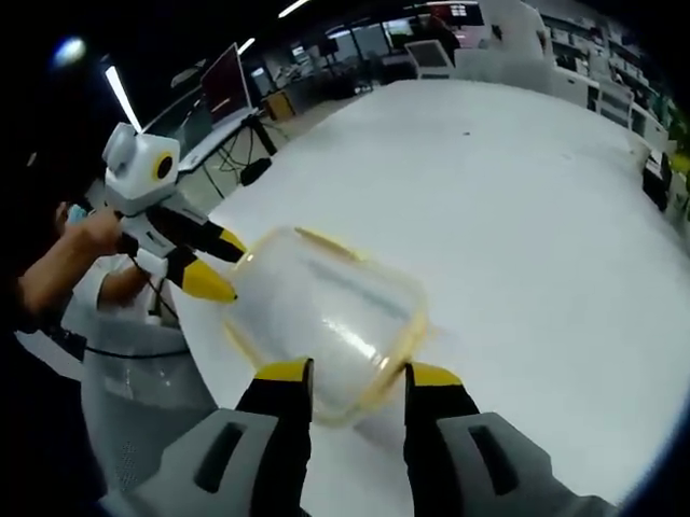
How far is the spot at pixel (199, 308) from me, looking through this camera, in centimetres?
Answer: 30.4cm
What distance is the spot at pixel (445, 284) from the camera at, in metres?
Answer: 0.204m
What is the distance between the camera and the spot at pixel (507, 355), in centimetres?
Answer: 14.6cm
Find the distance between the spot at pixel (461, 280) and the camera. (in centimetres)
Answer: 20.0cm
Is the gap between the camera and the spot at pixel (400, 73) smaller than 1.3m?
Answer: No
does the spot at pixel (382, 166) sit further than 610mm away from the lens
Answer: No
